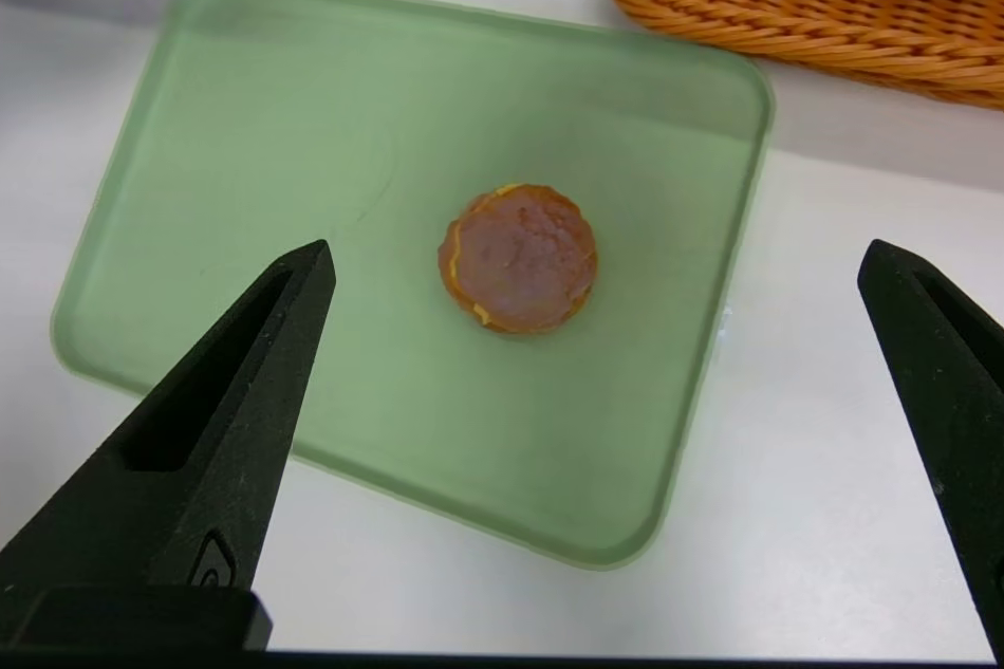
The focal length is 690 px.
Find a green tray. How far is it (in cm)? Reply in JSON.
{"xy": [344, 107], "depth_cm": 41.3}
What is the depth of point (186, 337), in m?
0.41
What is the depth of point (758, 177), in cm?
34.8
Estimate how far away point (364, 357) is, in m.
0.38
